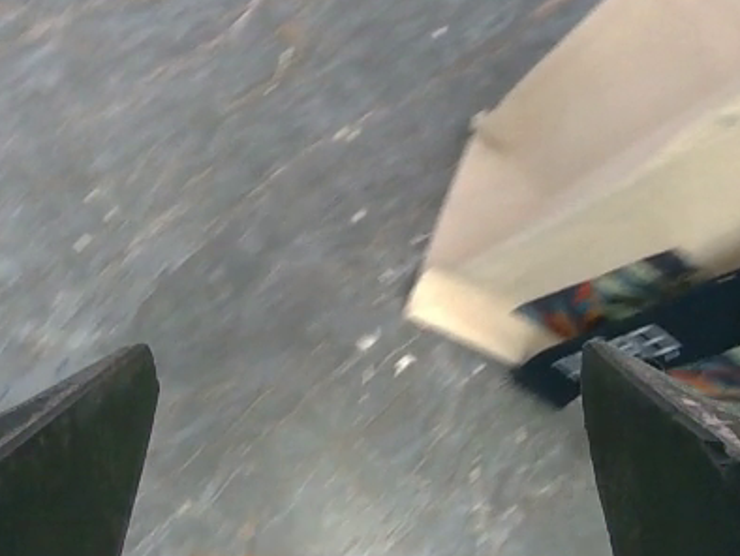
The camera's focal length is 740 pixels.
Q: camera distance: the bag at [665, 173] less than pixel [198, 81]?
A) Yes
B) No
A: A
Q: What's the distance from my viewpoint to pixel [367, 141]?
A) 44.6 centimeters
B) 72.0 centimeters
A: A
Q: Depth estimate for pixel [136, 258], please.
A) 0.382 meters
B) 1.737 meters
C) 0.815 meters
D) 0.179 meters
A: A
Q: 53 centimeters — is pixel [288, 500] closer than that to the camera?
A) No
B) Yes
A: B
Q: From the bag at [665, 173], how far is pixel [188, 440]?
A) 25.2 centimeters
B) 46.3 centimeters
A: A
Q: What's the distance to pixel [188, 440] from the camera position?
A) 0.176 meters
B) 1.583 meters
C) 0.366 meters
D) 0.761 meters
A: C
